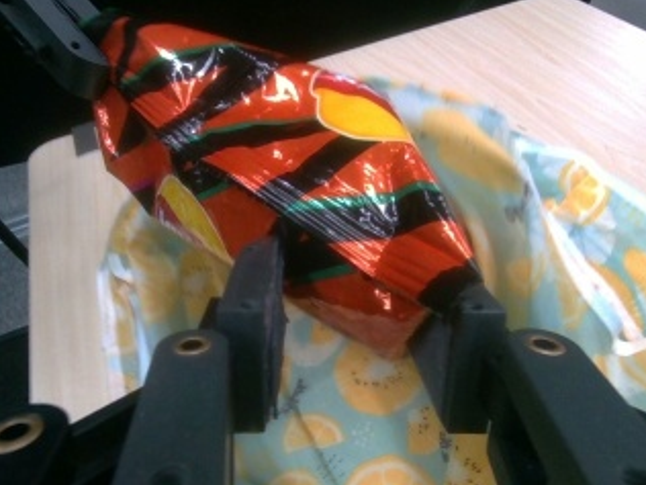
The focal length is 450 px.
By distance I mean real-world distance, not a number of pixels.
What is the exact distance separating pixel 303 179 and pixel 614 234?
0.23 metres

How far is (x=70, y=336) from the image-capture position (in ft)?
0.87

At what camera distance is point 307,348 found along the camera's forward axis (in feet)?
0.83

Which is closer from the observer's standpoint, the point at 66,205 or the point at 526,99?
the point at 66,205

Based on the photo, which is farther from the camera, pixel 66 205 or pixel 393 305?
pixel 66 205

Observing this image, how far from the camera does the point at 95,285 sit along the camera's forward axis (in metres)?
0.29

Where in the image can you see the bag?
[583,252]

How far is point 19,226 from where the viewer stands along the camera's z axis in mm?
1199

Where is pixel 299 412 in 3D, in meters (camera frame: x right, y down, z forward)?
(-0.012, 0.089, 0.231)

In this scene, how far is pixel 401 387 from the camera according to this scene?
237 millimetres

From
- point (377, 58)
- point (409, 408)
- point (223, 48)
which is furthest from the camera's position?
point (377, 58)

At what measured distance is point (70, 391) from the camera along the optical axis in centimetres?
24.4

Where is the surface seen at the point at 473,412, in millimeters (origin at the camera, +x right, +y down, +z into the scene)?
(27, 30, 80)

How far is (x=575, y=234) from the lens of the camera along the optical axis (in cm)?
27.6

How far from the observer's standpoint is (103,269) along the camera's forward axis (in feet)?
0.88

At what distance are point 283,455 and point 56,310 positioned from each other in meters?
0.18

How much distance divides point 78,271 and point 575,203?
0.33 m

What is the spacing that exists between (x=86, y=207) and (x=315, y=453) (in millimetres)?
253
